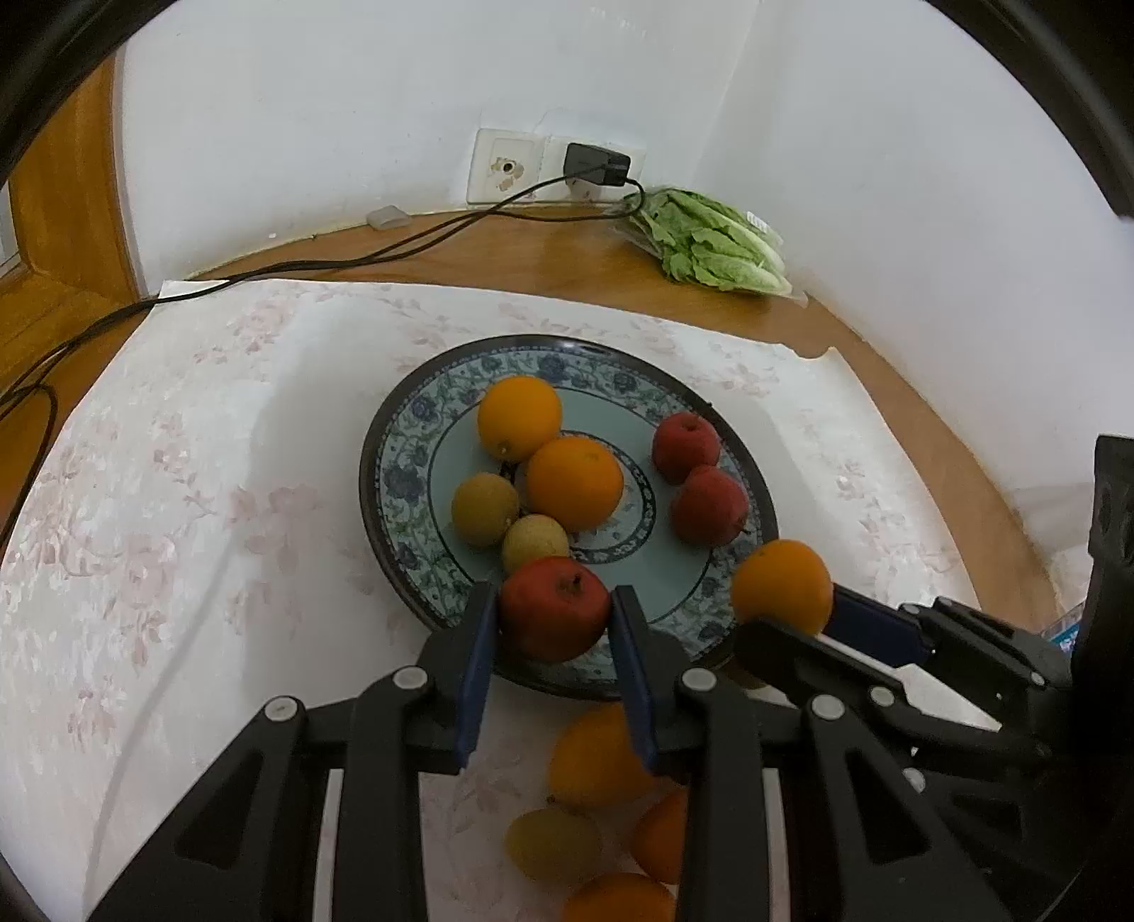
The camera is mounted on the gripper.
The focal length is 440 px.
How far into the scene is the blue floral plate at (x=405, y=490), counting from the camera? About 15.5 centimetres
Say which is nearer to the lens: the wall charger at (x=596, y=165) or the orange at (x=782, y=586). The orange
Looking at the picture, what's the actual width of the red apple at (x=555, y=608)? About 3.0 centimetres
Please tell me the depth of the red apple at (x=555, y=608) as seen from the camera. About 10.5 centimetres
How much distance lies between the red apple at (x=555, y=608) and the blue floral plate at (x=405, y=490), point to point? About 7.9 centimetres
